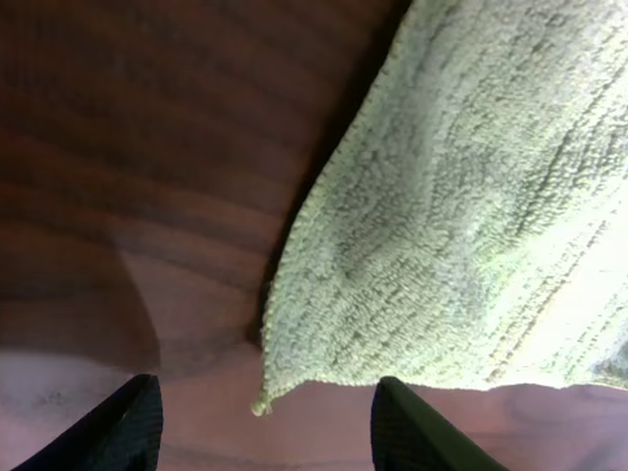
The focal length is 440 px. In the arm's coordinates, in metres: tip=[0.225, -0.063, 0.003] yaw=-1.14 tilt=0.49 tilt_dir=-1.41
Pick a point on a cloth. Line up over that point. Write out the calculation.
Cloth: pixel (482, 271)
Spot straight below the gripper: (224, 340)
Error right in the picture ~ 0.083 m
Error up in the picture ~ -0.001 m
Picture right, in the arm's axes = (cos(yaw), sin(yaw)) = (cos(-1.14), sin(-1.14)) = (0.418, -0.909)
Picture up, in the arm's axes = (-sin(yaw), cos(yaw)) = (0.909, 0.418)
Move = error right * picture right + error up * picture up = 0.083 * (0.418, -0.909) + (-0.001) * (0.909, 0.418) = (0.034, -0.076) m
New position = tip + move = (0.225, -0.063) + (0.034, -0.076) = (0.259, -0.139) m
Length of the move = sqrt(0.034**2 + (-0.076)**2) = 0.083 m
Lined up before moving (within 0.02 m)? 0.083 >= 0.02, so no
